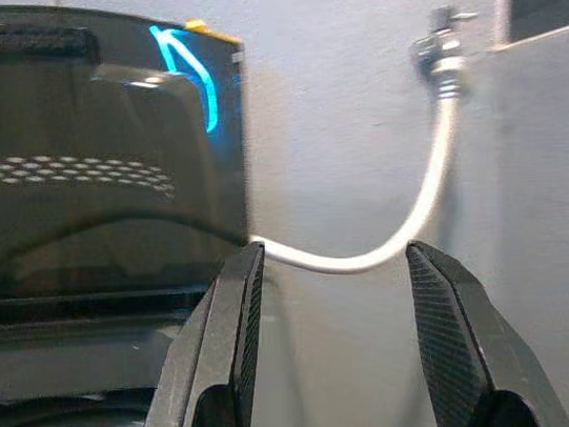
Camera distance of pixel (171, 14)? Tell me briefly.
Pixel (171, 14) has a depth from the camera of 20.3 in.

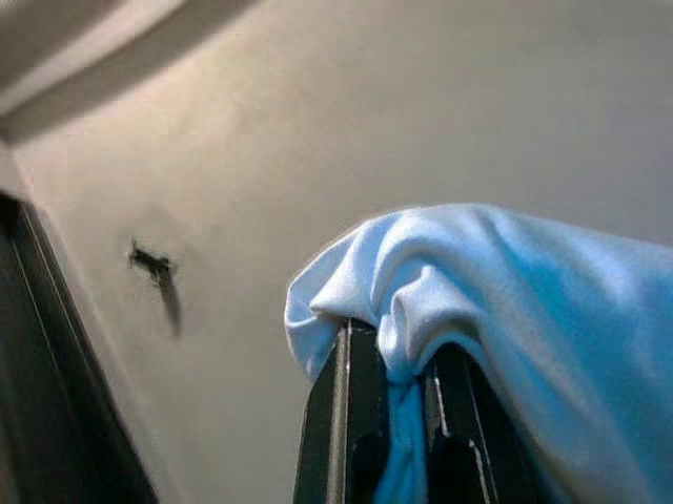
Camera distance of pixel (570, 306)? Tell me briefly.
Pixel (570, 306) has a depth from the camera of 3.2 in.

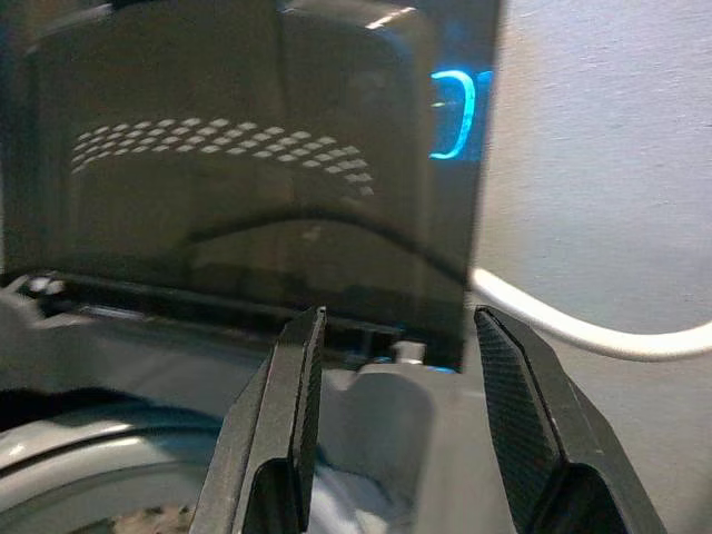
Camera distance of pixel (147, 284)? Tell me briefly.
Pixel (147, 284) has a depth from the camera of 15.5 in.

